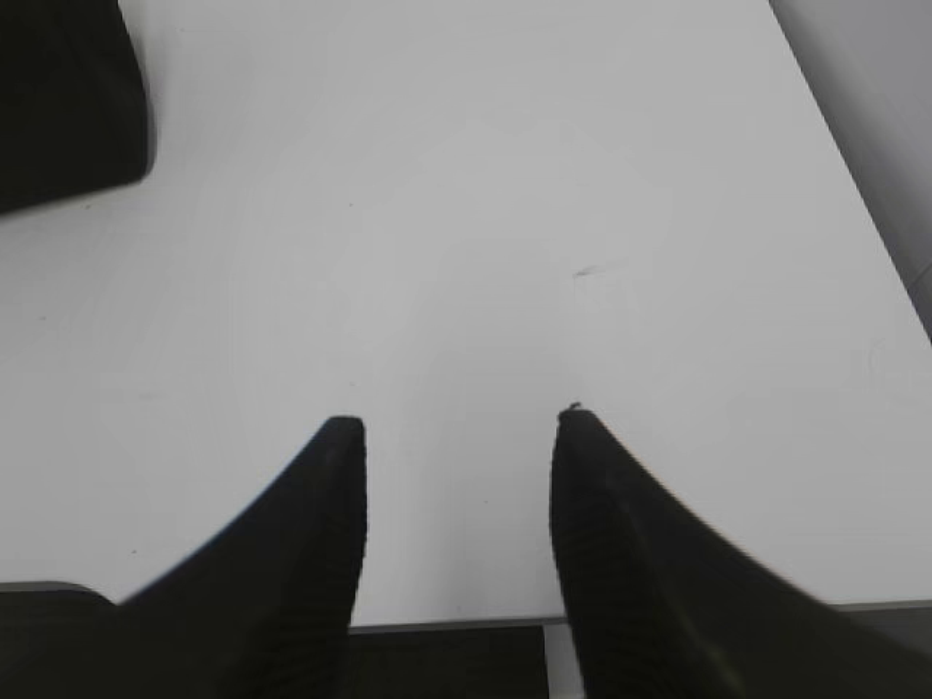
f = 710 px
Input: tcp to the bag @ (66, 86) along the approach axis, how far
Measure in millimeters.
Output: 278
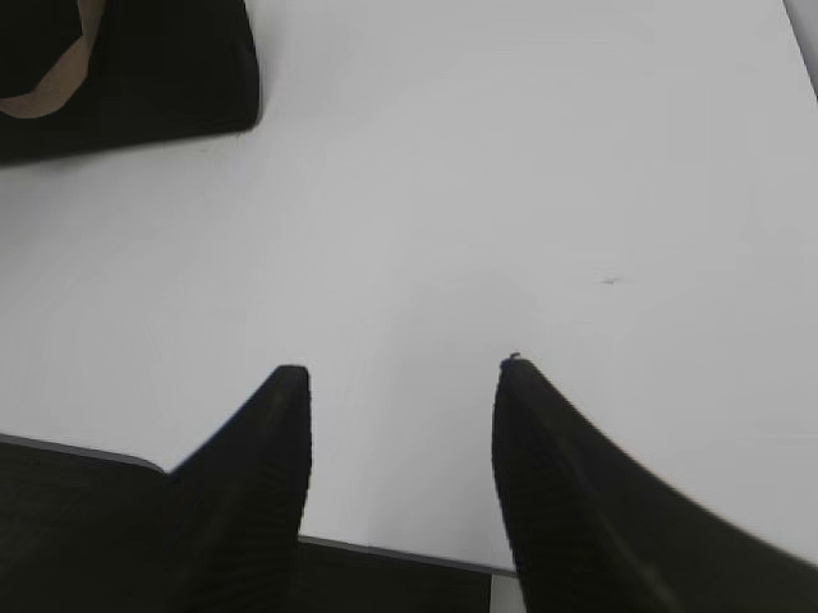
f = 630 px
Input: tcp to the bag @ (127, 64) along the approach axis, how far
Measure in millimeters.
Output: 293
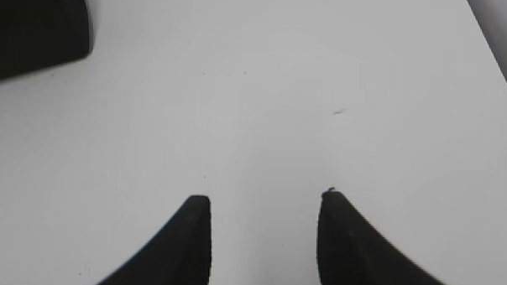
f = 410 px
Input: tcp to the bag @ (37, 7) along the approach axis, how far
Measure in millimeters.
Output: 277
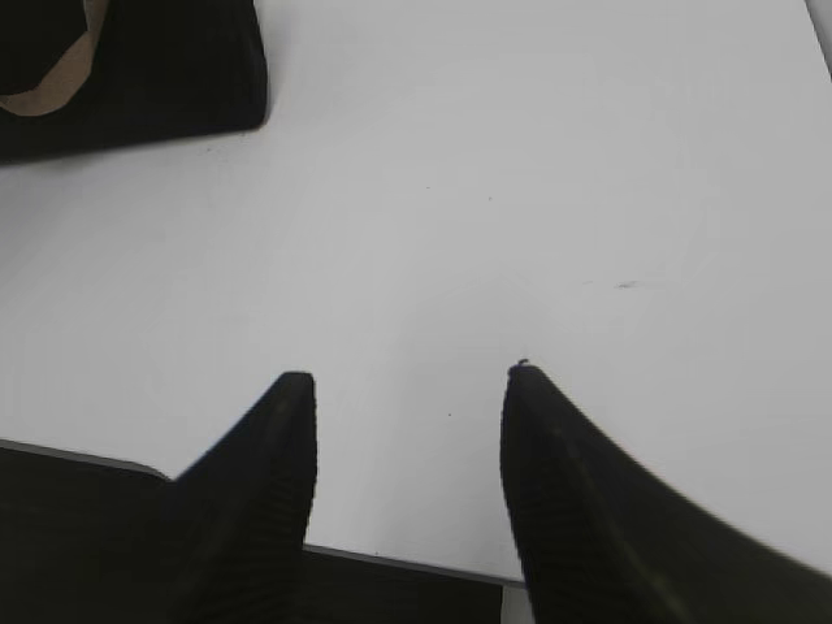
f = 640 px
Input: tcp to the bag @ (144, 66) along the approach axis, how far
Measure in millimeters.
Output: 295
